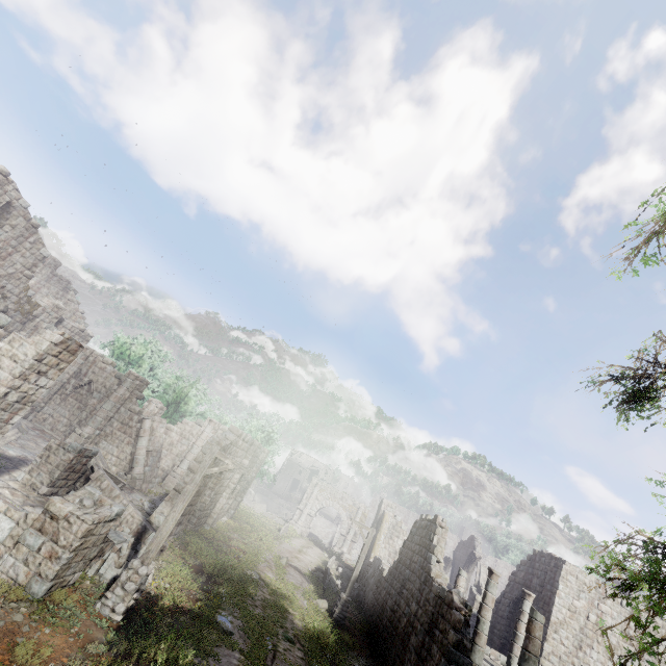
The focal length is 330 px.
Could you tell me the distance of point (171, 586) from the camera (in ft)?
39.3

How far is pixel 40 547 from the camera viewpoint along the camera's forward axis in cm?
835

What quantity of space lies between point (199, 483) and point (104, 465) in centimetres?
1380

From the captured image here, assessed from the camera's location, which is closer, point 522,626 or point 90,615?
point 90,615

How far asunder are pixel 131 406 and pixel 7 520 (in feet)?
53.7

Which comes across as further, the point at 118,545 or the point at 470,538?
the point at 470,538

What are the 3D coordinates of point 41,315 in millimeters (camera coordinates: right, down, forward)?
(-22982, -1352, 26219)

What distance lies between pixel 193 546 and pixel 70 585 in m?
8.43

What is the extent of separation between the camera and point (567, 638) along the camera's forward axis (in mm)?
19328

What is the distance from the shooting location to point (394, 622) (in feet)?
52.9

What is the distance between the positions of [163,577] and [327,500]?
29691mm

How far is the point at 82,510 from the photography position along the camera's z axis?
30.2 ft

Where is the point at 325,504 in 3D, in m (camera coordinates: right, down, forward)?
(-0.92, 20.10, 39.09)

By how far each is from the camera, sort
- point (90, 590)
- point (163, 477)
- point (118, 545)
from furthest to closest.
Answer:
point (163, 477), point (118, 545), point (90, 590)

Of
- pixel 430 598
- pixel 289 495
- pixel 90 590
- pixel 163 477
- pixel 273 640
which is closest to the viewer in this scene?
pixel 90 590

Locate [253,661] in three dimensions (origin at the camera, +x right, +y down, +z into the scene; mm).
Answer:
(-2396, 9882, 10023)

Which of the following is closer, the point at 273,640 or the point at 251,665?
the point at 251,665

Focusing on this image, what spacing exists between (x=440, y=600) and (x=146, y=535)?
1172 cm

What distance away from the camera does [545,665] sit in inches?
741

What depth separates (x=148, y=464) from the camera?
22234mm

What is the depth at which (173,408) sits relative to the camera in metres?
32.6

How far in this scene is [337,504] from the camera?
39156 mm

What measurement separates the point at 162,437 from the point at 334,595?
15846 mm
